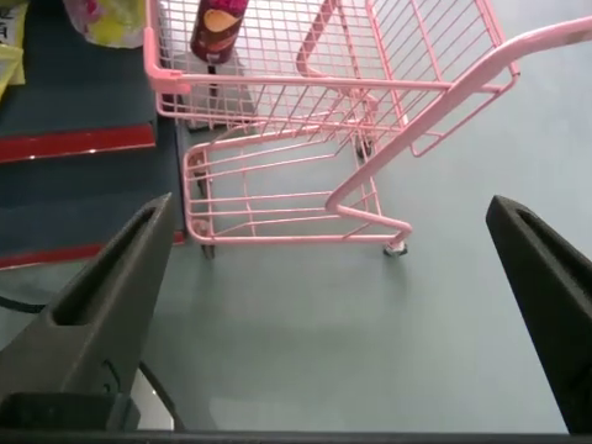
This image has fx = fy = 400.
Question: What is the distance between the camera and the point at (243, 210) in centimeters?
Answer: 119.9

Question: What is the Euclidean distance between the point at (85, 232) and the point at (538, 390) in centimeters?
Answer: 137.1

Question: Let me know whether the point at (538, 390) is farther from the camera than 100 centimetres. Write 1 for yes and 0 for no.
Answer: 1

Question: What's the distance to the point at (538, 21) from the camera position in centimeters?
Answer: 178.7

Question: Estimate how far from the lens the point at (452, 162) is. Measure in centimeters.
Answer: 141.5

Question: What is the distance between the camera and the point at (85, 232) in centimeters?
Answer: 100.9

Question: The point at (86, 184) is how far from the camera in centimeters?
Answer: 104.3

